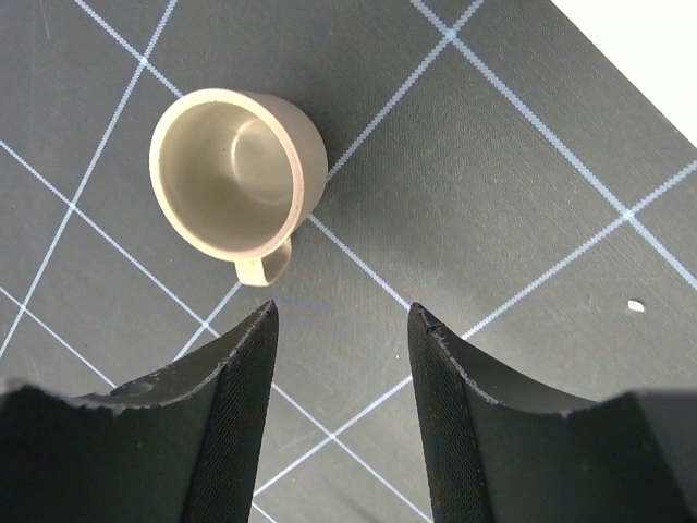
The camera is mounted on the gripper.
### Are the gripper and the tan mug located at column 237, row 158 aligned to within 3 centimetres?
Options: Yes | No
No

### What advance is still needed to bring the fingertips level with the tan mug located at column 237, row 158?
Options: 6.6 centimetres | 21.2 centimetres | 14.4 centimetres | 9.8 centimetres
9.8 centimetres

